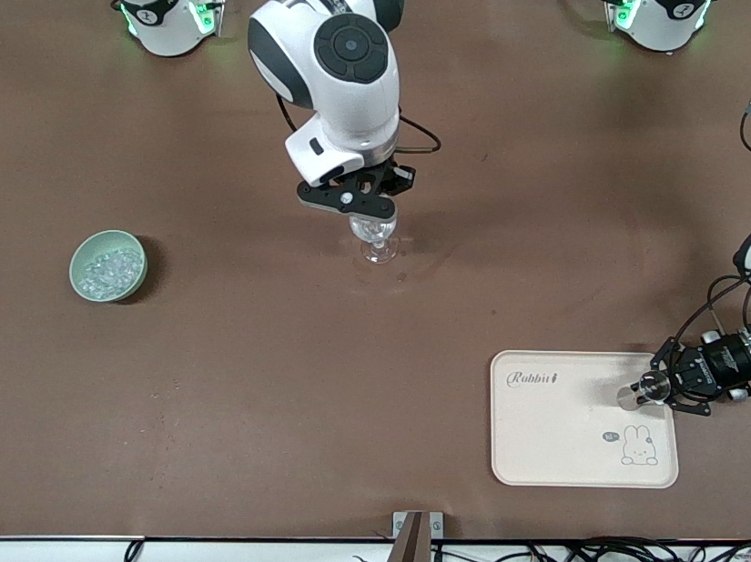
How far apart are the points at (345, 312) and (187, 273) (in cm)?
30.8
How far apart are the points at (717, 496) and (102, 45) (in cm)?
147.6
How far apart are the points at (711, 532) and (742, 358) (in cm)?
29.2
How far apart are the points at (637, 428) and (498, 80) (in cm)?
72.5
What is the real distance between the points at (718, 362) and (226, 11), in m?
1.198
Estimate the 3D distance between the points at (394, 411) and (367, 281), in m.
0.239
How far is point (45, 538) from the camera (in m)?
0.972
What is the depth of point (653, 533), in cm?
95.1
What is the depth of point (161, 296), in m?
1.112
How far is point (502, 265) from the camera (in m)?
1.116
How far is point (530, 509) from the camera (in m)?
0.968
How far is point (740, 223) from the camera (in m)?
1.139
